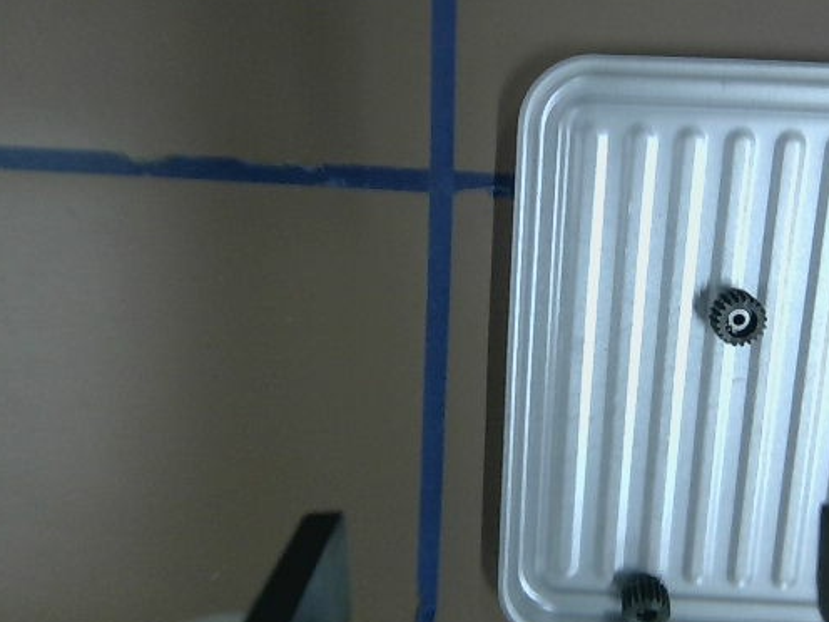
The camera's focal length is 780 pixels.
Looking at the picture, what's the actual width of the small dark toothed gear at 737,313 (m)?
0.023 meters
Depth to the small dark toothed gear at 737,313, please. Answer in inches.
12.7 inches
